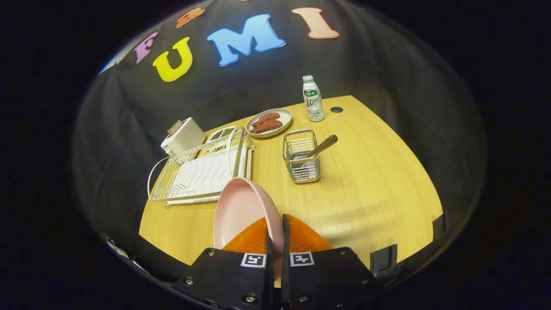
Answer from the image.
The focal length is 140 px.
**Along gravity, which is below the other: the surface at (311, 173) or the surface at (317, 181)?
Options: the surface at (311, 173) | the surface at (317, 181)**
the surface at (317, 181)

